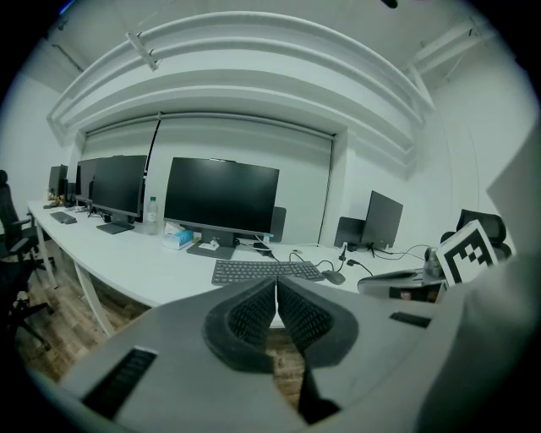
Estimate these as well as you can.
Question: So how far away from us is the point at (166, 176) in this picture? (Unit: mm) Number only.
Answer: 916

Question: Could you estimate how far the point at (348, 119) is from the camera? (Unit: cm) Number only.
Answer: 86.4

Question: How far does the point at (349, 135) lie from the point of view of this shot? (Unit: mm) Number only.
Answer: 880

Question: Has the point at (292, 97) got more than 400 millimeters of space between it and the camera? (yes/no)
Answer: Yes.

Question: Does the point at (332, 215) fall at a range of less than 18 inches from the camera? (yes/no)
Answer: No.

